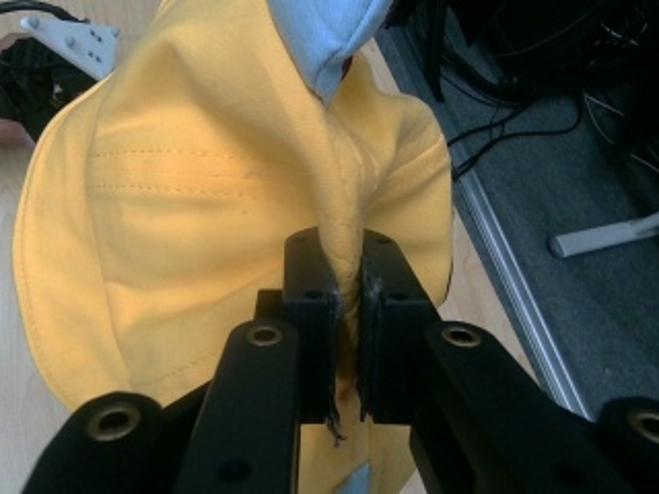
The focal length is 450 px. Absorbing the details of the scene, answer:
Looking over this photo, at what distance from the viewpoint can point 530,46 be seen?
52.38 inches

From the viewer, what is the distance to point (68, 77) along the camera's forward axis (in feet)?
1.101

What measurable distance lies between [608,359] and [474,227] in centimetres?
53.7

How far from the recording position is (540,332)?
1314mm

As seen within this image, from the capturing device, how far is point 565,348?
1.324 m

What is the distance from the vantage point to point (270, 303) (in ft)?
0.294

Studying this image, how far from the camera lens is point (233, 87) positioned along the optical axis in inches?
3.88

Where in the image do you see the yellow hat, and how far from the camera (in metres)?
[196, 217], 0.126 metres

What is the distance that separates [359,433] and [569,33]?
1494 mm

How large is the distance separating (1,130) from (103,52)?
0.118 meters

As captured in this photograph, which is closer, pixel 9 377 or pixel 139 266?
pixel 139 266

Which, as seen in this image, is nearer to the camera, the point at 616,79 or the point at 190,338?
the point at 190,338

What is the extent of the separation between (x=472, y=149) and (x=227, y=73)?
59.32 inches

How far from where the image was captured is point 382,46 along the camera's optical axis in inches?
60.49

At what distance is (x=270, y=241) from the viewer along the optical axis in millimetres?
128

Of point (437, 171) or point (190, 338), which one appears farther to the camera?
point (437, 171)

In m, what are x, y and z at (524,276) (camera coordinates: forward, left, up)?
(1.369, -0.569, -0.088)

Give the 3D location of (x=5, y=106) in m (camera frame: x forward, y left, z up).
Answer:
(0.363, 0.281, 0.123)
